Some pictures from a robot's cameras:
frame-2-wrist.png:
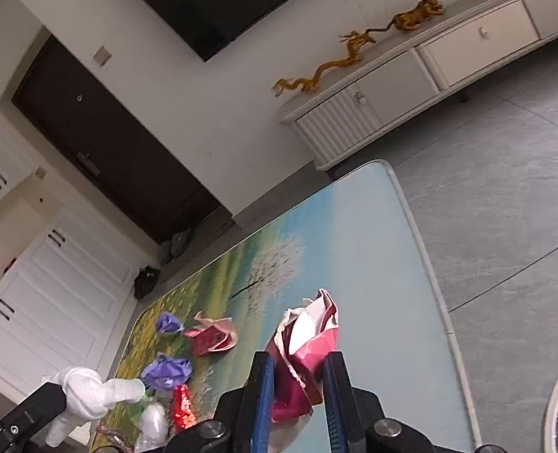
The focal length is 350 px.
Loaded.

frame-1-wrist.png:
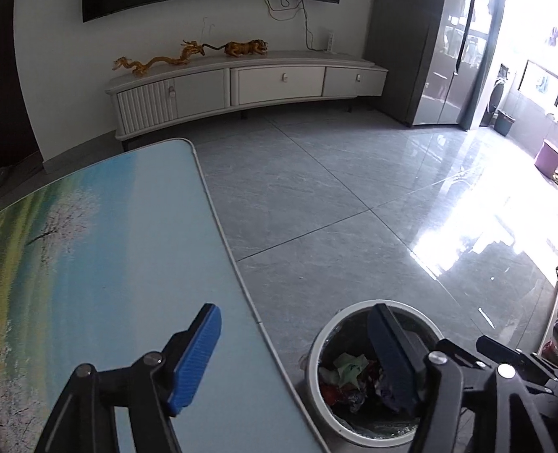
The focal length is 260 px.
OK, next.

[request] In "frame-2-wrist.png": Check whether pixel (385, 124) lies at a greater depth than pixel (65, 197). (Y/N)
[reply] N
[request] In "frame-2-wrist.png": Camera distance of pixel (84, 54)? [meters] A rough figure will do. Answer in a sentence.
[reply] Pixel (84, 54) sits 1.5m from the camera.
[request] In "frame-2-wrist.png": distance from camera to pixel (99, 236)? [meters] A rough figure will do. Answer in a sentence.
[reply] Relative to the camera, pixel (99, 236) sits at a depth of 2.5m.
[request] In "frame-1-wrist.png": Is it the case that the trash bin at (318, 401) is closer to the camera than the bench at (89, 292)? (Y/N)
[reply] N
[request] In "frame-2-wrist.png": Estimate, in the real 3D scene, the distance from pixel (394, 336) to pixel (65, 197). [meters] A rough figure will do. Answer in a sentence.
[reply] The estimated distance from pixel (65, 197) to pixel (394, 336) is 2.8m.
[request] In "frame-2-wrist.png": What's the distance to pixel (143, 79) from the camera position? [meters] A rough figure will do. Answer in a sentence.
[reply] The picture puts pixel (143, 79) at a depth of 1.6m.
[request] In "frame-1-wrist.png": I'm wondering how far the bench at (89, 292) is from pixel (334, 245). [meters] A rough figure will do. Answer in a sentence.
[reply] The distance from pixel (334, 245) to the bench at (89, 292) is 0.7m.
